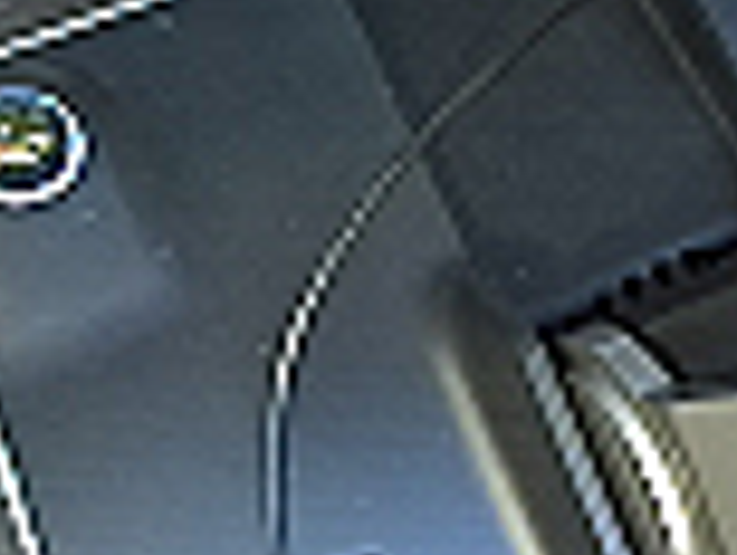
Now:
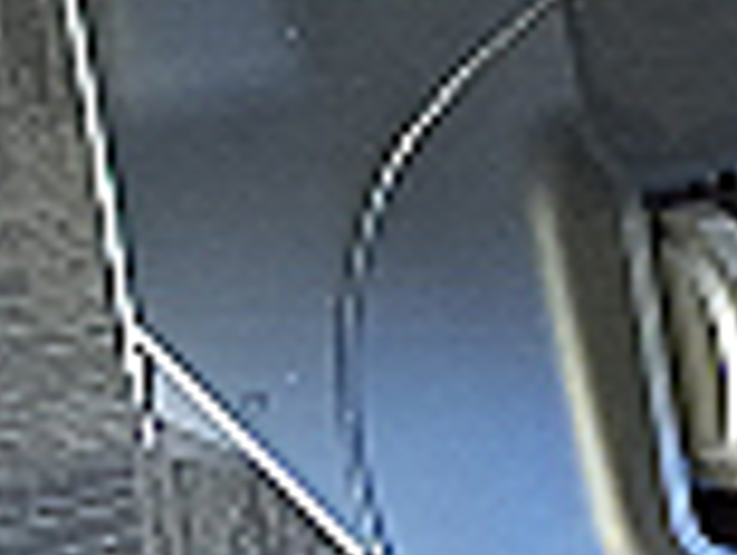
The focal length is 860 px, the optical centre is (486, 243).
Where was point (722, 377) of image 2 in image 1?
[654, 500]
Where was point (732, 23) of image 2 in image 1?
[597, 136]
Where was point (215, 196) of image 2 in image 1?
[113, 433]
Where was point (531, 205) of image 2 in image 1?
[435, 365]
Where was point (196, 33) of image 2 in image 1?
[66, 276]
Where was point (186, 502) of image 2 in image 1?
out of view
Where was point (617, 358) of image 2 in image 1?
[554, 499]
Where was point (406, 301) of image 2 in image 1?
[330, 492]
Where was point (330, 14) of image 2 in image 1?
[197, 225]
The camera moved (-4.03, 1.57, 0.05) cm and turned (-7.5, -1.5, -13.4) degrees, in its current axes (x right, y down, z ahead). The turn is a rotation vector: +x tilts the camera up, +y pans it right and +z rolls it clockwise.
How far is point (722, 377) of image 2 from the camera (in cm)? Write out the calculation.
In image 1: (654, 500)
Lens distortion: small
With the camera's turn undone = (654, 500) rotated by (7.5, 1.5, 13.4) degrees = (622, 416)
Disparity in x = 622 - 722 = -100 px
Pixels from centre = 622 - 486 = 136 px
Depth = (focal length × move right - pixels from centre × move ahead) / disparity = (860 × (-4.03) - 136 × 0.05) / (-100) = (-3465.8 - 6.8) / (-100) = -3472.6 / (-100) = 34.7 cm
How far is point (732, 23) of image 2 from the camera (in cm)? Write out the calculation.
In image 1: (597, 136)
Lens distortion: small
With the camera's turn undone = (597, 136) rotated by (7.5, 1.5, 13.4) degrees = (658, 52)
Disparity in x = 658 - 732 = -74 px
Pixels from centre = 658 - 486 = 172 px
Depth = (focal length × move right - pixels from centre × move ahead) / disparity = (860 × (-4.03) - 172 × 0.05) / (-74) = (-3465.8 - 8.6) / (-74) = -3474.4 / (-74) = 47.0 cm
